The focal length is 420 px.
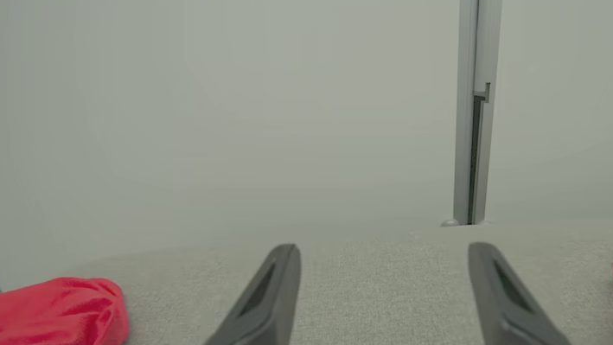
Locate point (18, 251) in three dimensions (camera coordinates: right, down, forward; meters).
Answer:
(-0.561, 0.159, 0.934)

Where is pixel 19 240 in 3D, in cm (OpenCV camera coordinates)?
(-55.3, 13.7, 92.6)

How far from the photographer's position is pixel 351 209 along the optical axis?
2.720ft

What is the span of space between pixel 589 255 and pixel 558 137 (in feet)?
1.383

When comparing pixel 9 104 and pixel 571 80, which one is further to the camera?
pixel 9 104

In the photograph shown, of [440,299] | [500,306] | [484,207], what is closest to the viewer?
[500,306]

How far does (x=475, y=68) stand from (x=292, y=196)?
1.339ft

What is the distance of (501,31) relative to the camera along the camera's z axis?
27.20 inches

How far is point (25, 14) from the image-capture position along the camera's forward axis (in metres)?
0.794

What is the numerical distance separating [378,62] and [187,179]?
1.343 feet

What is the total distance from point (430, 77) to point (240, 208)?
16.93 inches

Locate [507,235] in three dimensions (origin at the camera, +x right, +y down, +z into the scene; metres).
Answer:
(0.224, 0.069, 0.439)

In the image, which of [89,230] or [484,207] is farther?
[89,230]

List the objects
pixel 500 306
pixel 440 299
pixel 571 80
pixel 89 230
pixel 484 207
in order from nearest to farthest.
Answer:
pixel 500 306, pixel 440 299, pixel 571 80, pixel 484 207, pixel 89 230

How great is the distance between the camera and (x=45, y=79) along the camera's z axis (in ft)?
2.697

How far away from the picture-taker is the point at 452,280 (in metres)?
0.361

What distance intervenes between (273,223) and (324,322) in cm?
53.0

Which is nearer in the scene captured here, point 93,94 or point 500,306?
point 500,306

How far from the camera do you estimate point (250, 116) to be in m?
0.800

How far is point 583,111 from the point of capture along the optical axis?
0.699 meters

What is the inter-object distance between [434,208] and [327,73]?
0.323 meters

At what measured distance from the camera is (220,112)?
80.4cm

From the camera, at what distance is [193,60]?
2.575 ft
